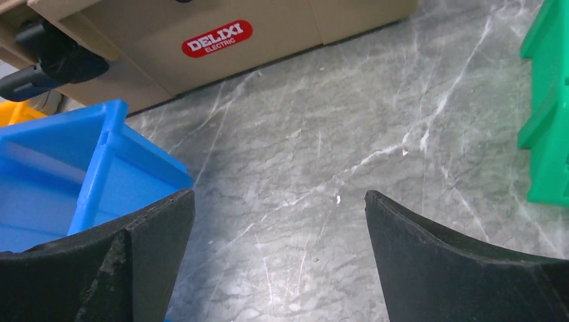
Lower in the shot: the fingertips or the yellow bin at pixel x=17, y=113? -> The fingertips
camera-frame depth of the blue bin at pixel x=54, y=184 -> 30.9 cm
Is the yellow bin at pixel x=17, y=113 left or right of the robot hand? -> Left
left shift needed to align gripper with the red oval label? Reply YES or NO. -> YES
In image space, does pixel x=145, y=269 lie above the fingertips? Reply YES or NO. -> NO
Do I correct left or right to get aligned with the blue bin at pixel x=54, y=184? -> Left
